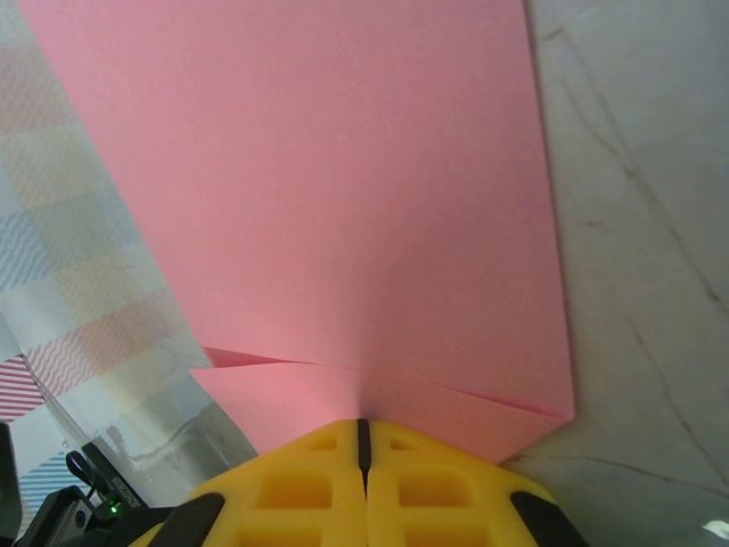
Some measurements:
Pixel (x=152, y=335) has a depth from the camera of 166 mm.
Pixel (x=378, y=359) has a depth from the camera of 79 mm.
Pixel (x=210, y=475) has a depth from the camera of 198 mm.
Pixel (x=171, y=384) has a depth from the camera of 177 mm.
